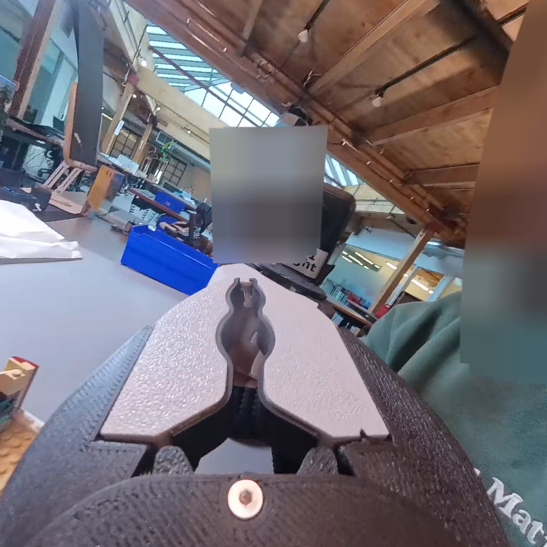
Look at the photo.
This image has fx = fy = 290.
Q: Work out whether pixel (262, 62) or pixel (106, 313) is the more distant one.
A: Pixel (262, 62).
Q: Depth of pixel (43, 381) from the viewer?
A: 23.5 cm.
Q: So how far away from us is pixel (214, 411) in this picture?
A: 6.5 cm.
Q: Not the pixel distance, the real one: how far is pixel (262, 62) from pixel (474, 421)?
A: 567.5 cm.
Q: In terms of distance to the camera, which is greater: pixel (148, 190) or pixel (474, 421)?
A: Pixel (148, 190).
Q: From the viewpoint of this shot, is pixel (384, 128) under 1000 cm away? Return a boolean.
A: True
